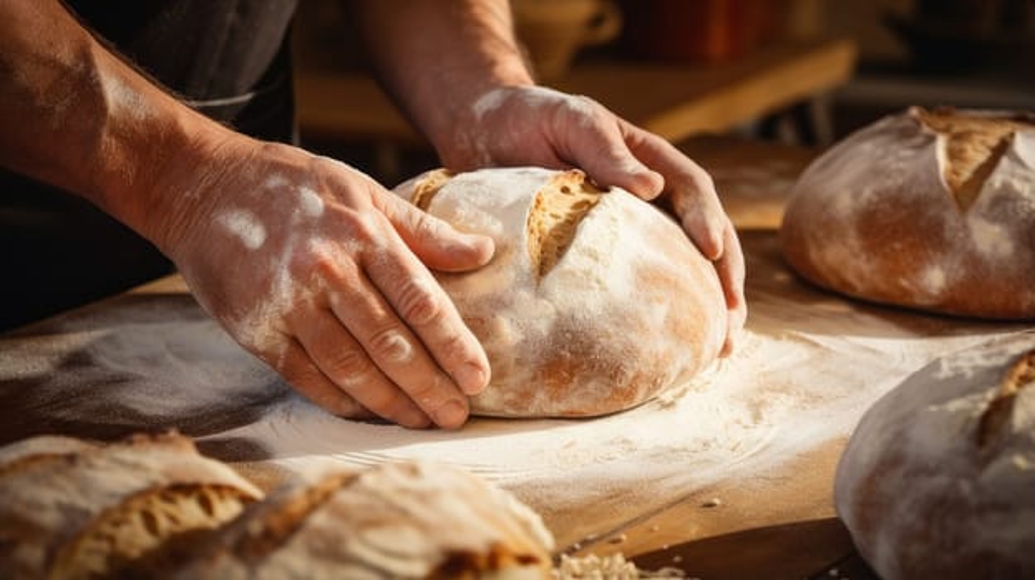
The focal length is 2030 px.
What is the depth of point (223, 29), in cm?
121.3
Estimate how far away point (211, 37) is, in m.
1.209
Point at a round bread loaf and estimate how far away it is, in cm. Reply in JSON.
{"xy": [576, 290], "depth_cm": 98.9}
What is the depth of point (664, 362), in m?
1.001
